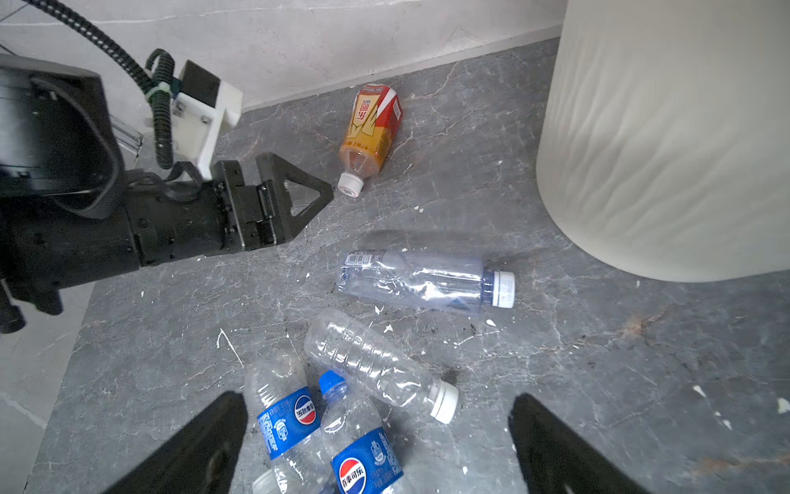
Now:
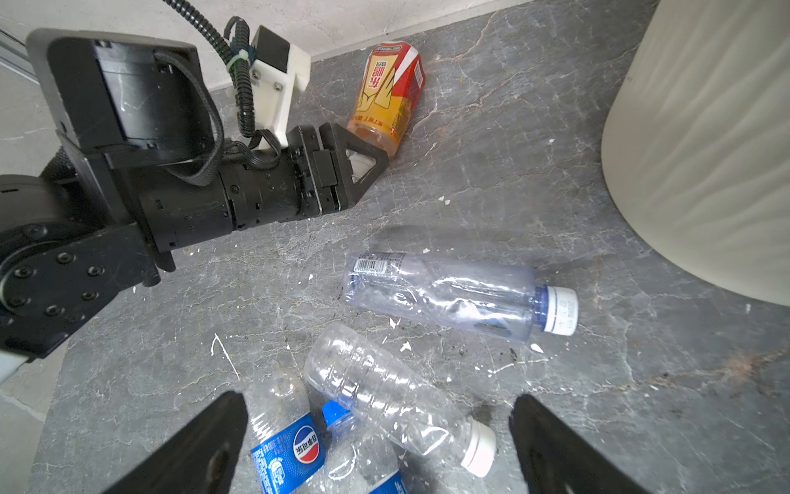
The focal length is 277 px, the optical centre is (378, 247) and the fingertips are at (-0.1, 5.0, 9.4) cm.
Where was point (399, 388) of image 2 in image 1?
[383, 360]
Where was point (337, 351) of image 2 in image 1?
[331, 332]
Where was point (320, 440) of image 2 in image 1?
[317, 407]
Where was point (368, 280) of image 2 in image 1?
[357, 271]
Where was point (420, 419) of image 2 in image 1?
[398, 377]
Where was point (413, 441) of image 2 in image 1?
[392, 394]
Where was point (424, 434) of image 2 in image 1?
[400, 386]
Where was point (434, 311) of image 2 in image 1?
[409, 292]
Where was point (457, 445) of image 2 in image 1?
[428, 400]
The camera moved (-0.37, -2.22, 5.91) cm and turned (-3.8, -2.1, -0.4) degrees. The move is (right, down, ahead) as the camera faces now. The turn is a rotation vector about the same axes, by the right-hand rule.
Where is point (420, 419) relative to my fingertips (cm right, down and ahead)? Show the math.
In image 1: (398, 377)
Lens distortion: small
Without the rotation = (398, 377) rotated by (3.8, 2.1, 0.4) degrees = (407, 356)
Parallax in y = 356 − 419 = -63 px
Pixels from centre = 356 − 247 = 109 px
Depth = (focal length × move down − pixels from centre × move ahead) ÷ parallax = (277 × (-2.22) − 109 × 5.91) ÷ (-63) = (-614.94 − 644.19) ÷ (-63) = -1259.13 ÷ (-63) = 20.0 cm
Right of the camera ≈ 3.1 cm
Down from the camera ≈ 11.7 cm
From the fingertips = (right, down, depth) − fingertips = (3.1, 11.7, 20.0) − (-0.1, 5.0, 9.4) = (3.2, 6.7, 10.6) cm
Would closing now pinch that exact spot? no
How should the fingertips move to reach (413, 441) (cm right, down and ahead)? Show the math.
In image 1: (392, 394)
Lens distortion: small
Without the rotation = (392, 394) rotated by (3.8, 2.1, 0.4) degrees = (401, 372)
Parallax in y = 372 − 441 = -69 px
Pixels from centre = 372 − 247 = 125 px
Depth = (focal length × move down − pixels from centre × move ahead) ÷ parallax = (277 × (-2.22) − 125 × 5.91) ÷ (-69) = (-614.94 − 738.75) ÷ (-69) = -1353.69 ÷ (-69) = 19.6 cm
Right of the camera ≈ 2.6 cm
Down from the camera ≈ 12.9 cm
From the fingertips = (right, down, depth) − fingertips = (2.6, 12.9, 19.6) − (-0.1, 5.0, 9.4) = (2.7, 7.9, 10.2) cm
Would closing now pinch that exact spot? no
